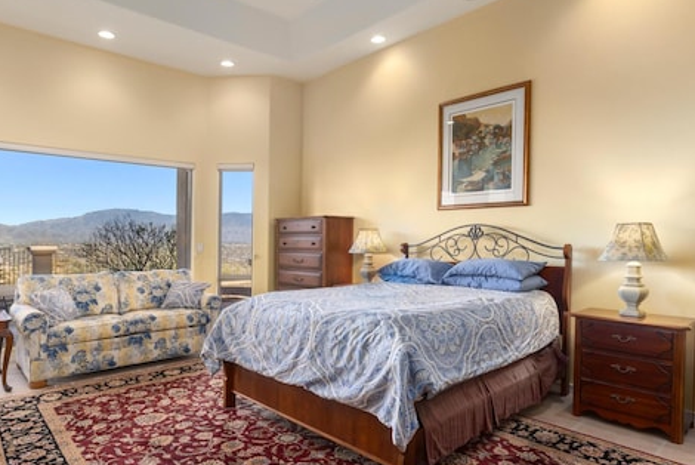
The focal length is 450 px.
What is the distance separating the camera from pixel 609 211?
147 inches

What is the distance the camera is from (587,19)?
3862mm

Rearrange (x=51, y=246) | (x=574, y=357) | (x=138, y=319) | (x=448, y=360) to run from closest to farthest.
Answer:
(x=448, y=360) < (x=574, y=357) < (x=138, y=319) < (x=51, y=246)

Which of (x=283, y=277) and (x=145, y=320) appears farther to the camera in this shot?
(x=283, y=277)

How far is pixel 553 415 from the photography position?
11.3 feet

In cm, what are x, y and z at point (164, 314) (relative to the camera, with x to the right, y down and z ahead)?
(-185, 83, 443)

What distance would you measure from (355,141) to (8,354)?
4348mm

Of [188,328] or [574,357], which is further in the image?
[188,328]

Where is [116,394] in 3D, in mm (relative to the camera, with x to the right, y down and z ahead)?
(-1926, 1344, 3621)

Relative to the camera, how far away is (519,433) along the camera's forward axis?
10.1 feet

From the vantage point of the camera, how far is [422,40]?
201 inches

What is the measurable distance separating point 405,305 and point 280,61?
4125mm

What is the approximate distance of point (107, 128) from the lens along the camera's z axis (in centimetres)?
548

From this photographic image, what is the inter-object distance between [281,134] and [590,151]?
399 cm

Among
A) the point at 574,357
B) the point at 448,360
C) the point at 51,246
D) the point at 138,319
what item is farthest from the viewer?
the point at 51,246

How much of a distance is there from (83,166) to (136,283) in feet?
6.15

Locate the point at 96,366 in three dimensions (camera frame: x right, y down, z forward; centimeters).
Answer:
(-229, 122, 397)

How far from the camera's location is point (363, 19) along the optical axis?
16.1 ft

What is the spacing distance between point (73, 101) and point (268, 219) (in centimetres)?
281

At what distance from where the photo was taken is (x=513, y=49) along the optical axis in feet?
14.1

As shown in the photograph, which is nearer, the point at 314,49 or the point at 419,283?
the point at 419,283

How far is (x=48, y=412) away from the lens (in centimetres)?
321

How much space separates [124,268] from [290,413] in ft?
13.1
